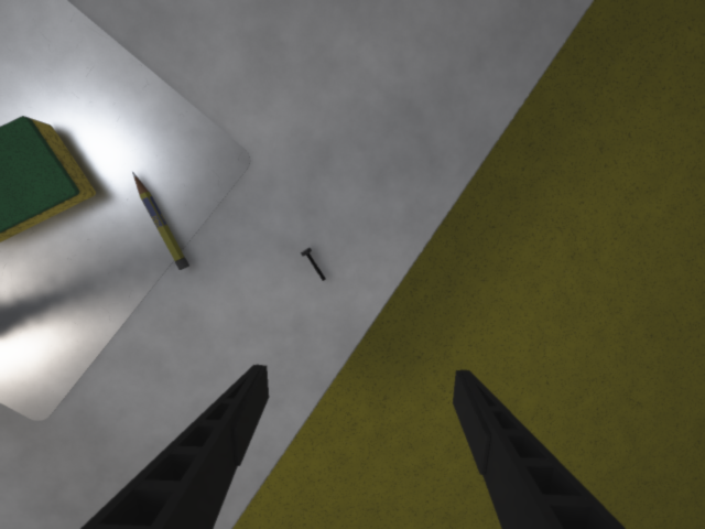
sensor-to-bolt at [313, 262] distance:
0.358 m
depth excess of the point at [273, 508] over the point at [15, 175]:
0.811 m
more distant: the sponge at [35, 176] or the point at [674, 149]:
the point at [674, 149]
camera depth of the pencil at [161, 224]:
0.327 m
camera depth of the point at [585, 23]:
0.974 m
closer one (the point at [617, 13], the point at [396, 511]):
the point at [617, 13]
